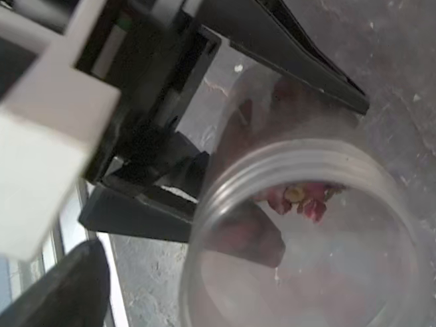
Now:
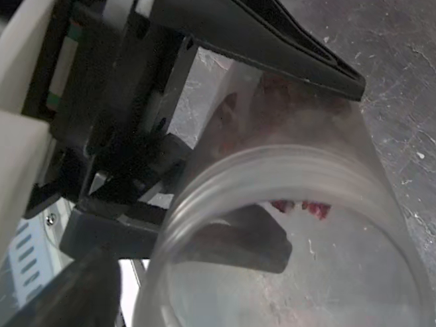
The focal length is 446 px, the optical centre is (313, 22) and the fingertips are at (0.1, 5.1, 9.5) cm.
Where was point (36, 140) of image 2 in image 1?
[112, 102]
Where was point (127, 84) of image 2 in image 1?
[157, 76]
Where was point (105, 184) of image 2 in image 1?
[122, 166]
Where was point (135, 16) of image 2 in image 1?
[181, 14]
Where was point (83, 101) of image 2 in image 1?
[127, 83]
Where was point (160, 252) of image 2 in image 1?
[201, 220]
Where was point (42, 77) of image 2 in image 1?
[86, 59]
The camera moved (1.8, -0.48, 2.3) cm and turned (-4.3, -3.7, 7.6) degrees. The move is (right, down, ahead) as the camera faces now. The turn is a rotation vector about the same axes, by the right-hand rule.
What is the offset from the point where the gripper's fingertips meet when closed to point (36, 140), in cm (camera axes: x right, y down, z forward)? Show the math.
Match in image 1: (112, 102)
Lens distortion: small
Without the rotation = (112, 102) rotated by (4.3, 3.7, -7.6) degrees = (157, 89)
Parallax in x = 157 - 36 = 121 px
Pixels from centre = 157 - 313 = -156 px
Depth = (focal length · move right - pixels from centre · move ahead) / parallax = (446 · 1.8 - (-156) · 2.3) / 121 = (802.8 - (-358.8)) / 121 = 1161.6 / 121 = 9.6 cm
Right of the camera = (x - centre x) · depth / focal length = (36 - 313) · 9.6 / 446 = -6.0 cm
Down from the camera = (y - centre y) · depth / focal length = (140 - 22) · 9.6 / 446 = 2.5 cm
From the fingertips = (right, down, depth) - fingertips = (-6.0, 2.5, 9.6) - (0.1, 5.1, 9.5) = (-6.1, -2.6, 0.1) cm
Would the fingertips close on that exact spot? no
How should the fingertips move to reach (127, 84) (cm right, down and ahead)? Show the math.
Match in image 1: (157, 76)
Lens distortion: small
Without the rotation = (157, 76) rotated by (4.3, 3.7, -7.6) degrees = (196, 59)
Parallax in x = 196 - 127 = 69 px
Pixels from centre = 196 - 313 = -117 px
Depth = (focal length · move right - pixels from centre · move ahead) / parallax = (446 · 1.8 - (-117) · 2.3) / 69 = (802.8 - (-269.1)) / 69 = 1071.9 / 69 = 15.5 cm
Right of the camera ≈ -6.4 cm
Down from the camera ≈ 2.0 cm
From the fingertips = (right, down, depth) - fingertips = (-6.4, 2.0, 15.5) - (0.1, 5.1, 9.5) = (-6.5, -3.1, 6.0) cm
Would the fingertips close on that exact spot? no
